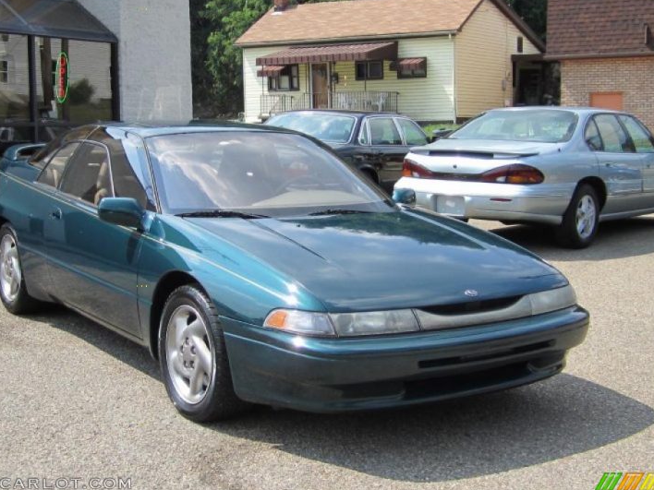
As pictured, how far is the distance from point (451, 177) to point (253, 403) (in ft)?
19.0

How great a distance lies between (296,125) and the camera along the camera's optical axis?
12635 mm

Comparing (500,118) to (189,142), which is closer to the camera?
(189,142)

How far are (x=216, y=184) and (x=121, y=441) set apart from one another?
1576 mm

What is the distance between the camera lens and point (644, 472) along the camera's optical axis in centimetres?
383

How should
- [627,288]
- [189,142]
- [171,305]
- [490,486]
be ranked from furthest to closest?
[627,288]
[189,142]
[171,305]
[490,486]

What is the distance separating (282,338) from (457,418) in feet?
3.78

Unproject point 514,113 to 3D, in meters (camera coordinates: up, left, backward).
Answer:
(1.54, -2.20, -10.57)

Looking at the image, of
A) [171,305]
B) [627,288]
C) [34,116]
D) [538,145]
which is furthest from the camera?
[34,116]

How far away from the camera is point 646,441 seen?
4199 millimetres

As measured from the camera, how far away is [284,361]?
12.5 feet

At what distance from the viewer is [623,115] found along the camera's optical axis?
36.7ft

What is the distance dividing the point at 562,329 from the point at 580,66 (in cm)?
2259

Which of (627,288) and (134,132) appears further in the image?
(627,288)

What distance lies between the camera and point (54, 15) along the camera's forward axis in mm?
16084

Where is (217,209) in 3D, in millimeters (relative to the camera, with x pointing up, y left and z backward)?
(188, 588, -4851)

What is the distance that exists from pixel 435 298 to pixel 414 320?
168 millimetres

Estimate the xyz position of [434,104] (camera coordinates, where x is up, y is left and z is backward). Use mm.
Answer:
(5524, -4234, -35585)

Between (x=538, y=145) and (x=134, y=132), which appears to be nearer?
(x=134, y=132)

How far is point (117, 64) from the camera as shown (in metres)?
17.0

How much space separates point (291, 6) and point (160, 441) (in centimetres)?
3986

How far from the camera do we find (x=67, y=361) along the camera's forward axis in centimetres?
543

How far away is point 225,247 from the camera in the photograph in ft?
14.1
